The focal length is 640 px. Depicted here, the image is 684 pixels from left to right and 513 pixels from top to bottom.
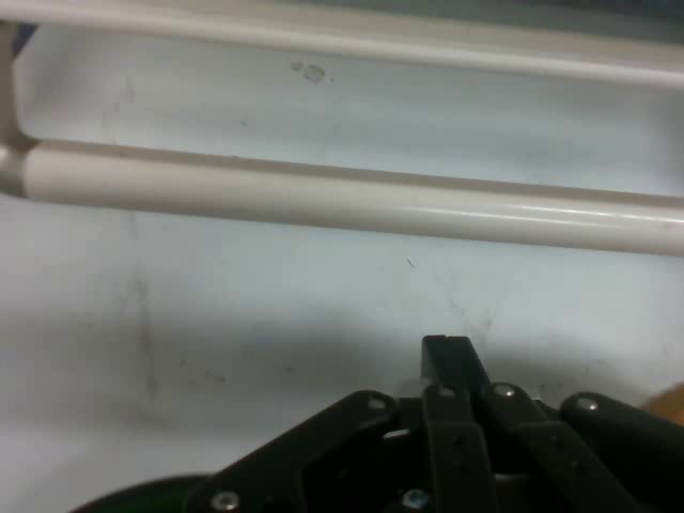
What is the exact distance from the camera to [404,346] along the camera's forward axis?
294 millimetres

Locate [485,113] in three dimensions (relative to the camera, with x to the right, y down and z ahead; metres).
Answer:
(0.079, -0.079, 0.359)

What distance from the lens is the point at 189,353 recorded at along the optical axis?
28.5cm

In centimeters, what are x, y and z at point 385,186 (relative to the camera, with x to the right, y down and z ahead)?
(1.3, -2.1, 19.9)

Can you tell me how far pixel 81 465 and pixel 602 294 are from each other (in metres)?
0.244

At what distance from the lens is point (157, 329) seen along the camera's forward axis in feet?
0.944

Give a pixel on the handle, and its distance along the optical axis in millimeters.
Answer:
(342, 199), 198 millimeters

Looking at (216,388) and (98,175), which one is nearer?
(98,175)

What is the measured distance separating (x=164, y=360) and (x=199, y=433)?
1.39 inches

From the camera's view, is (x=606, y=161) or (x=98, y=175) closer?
(x=98, y=175)

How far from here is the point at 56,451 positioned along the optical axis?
262mm

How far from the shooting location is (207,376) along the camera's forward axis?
0.282 m

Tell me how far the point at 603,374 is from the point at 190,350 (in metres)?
0.186

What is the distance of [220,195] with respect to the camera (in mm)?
198

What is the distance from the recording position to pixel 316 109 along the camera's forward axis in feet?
1.147

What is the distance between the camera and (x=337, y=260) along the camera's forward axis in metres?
0.308

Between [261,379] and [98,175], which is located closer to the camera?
[98,175]

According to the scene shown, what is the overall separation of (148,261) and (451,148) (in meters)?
0.167
